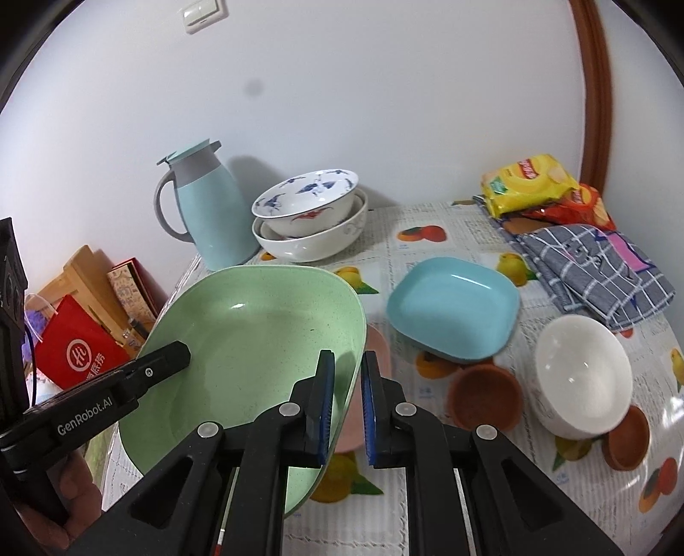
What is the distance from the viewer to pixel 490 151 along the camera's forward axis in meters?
0.434

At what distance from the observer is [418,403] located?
0.231 meters

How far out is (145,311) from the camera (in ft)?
2.154

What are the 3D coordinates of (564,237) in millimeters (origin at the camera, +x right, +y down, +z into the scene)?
(326, -81, 290)

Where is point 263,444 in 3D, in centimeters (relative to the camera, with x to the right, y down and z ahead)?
(-2.3, 4.1, 6.0)

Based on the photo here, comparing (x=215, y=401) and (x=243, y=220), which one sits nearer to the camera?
(x=215, y=401)

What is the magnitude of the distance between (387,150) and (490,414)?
465mm

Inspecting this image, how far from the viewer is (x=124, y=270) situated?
58.2cm

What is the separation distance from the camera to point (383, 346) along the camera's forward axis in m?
0.251

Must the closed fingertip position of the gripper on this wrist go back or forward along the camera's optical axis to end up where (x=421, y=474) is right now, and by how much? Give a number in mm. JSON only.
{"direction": "back", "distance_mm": 79}

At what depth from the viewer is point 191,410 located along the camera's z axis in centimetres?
13.3

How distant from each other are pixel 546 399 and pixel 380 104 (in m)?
0.500

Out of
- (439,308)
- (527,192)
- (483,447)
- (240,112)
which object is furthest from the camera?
(240,112)

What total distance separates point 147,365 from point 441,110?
1.826 feet

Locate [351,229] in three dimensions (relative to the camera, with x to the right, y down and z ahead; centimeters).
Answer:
(0.6, -9.0, 37.2)

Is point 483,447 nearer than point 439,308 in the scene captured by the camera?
Yes

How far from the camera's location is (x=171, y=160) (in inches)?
12.60

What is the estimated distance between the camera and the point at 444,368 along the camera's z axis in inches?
9.84

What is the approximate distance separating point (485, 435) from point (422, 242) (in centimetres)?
37.7

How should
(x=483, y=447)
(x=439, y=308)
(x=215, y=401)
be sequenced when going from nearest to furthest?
(x=483, y=447) → (x=215, y=401) → (x=439, y=308)

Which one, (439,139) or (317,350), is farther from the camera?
(439,139)

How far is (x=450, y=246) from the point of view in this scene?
0.391 m

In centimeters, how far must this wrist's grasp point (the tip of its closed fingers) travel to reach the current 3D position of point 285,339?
4.5

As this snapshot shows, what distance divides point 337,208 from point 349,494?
348 mm

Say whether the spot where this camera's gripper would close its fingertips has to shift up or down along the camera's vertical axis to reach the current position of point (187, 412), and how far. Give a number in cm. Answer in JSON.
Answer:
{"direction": "down", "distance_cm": 4.0}

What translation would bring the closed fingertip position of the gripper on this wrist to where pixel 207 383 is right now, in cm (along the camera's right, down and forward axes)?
(-9.0, 2.2, 1.5)

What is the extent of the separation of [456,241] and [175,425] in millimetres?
429
